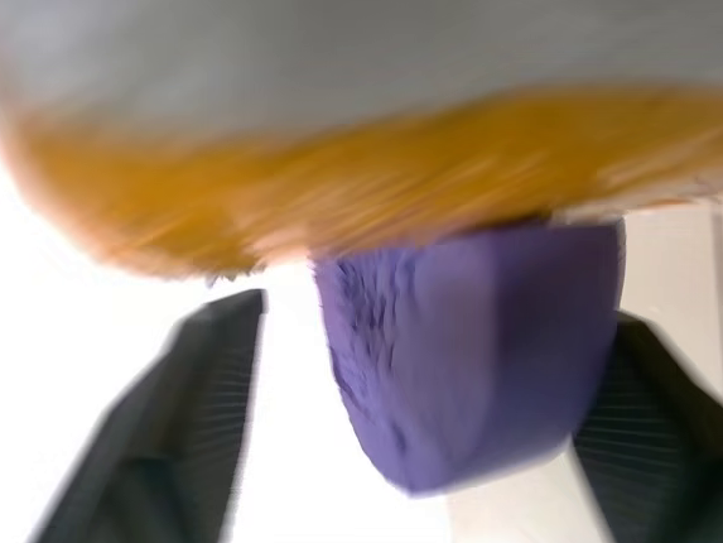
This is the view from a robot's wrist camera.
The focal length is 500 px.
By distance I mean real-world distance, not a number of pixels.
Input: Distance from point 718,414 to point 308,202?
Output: I get 6.0 cm.
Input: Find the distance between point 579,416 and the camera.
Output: Point 579,416 sits about 7.5 cm away.
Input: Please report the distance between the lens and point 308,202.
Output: Looks like 6.0 cm.
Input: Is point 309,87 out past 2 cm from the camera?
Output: Yes.
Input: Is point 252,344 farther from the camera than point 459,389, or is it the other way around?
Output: It would be point 252,344.
